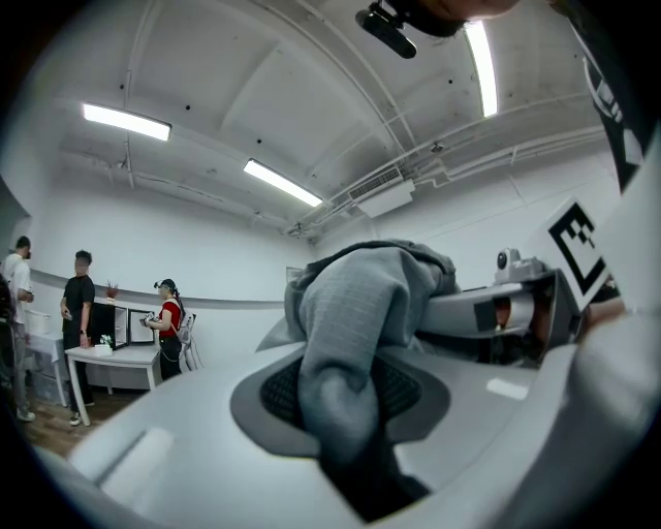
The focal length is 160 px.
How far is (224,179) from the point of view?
204.4 centimetres

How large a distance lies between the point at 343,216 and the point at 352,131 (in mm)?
1704

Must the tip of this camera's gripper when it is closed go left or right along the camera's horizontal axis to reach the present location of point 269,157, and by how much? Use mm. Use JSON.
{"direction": "left", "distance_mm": 939}

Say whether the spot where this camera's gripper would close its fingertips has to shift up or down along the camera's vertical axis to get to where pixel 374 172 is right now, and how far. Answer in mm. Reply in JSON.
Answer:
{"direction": "up", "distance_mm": 1316}

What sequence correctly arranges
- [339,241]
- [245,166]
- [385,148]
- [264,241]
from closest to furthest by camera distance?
[245,166], [385,148], [264,241], [339,241]

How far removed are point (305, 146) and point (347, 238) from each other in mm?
2001

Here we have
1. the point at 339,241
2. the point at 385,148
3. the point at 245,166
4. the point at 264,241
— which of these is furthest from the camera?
the point at 339,241

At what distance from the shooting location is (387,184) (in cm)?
208.7

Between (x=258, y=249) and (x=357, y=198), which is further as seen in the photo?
(x=258, y=249)

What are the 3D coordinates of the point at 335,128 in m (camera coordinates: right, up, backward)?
(0.026, 1.833, -1.720)

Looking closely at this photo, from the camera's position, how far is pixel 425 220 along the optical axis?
242.2cm

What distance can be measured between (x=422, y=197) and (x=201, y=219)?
388.3 centimetres

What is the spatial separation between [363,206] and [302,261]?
1897 millimetres

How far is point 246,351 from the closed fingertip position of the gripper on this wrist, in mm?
2996

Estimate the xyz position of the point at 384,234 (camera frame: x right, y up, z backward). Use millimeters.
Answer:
(988, 565, -2871)

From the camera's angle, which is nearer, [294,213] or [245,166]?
[245,166]

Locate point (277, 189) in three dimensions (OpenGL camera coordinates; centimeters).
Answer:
(-99.7, 132.0, -253.5)

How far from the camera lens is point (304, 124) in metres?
1.611

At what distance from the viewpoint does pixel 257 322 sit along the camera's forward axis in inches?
100.17

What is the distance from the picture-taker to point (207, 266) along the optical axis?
81.85 inches

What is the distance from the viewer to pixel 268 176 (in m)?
1.671

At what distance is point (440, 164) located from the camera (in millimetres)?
1815

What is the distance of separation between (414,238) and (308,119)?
7.962ft

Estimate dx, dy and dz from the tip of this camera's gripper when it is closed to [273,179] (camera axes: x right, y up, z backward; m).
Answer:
(-0.756, 1.105, -1.621)

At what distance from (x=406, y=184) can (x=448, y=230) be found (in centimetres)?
102.9

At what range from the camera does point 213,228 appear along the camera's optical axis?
7.377ft

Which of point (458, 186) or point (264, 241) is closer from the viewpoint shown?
point (458, 186)
